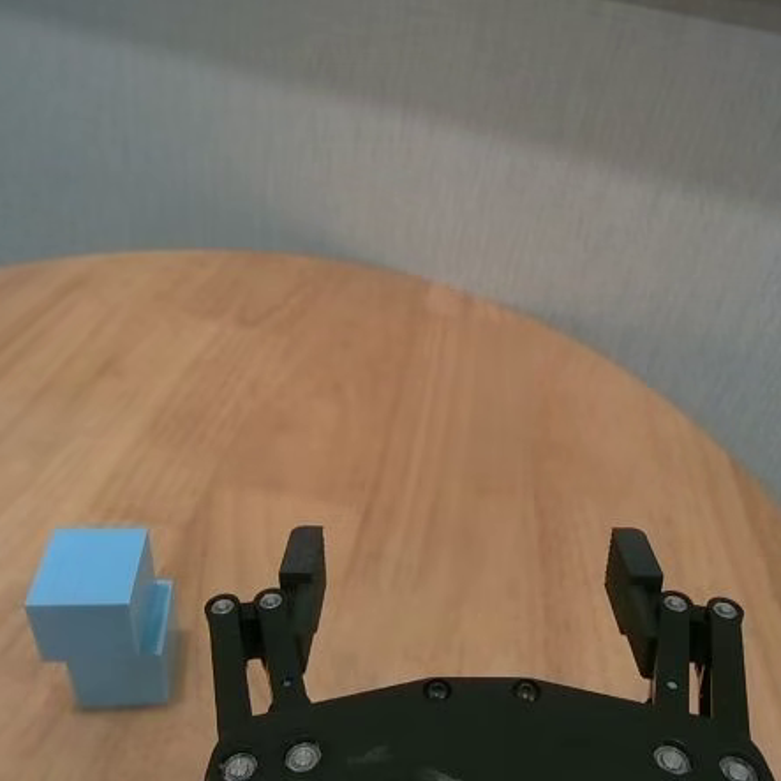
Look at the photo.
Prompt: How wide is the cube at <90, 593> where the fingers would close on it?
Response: 0.035 m.

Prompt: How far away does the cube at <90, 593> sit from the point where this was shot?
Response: 0.210 m.

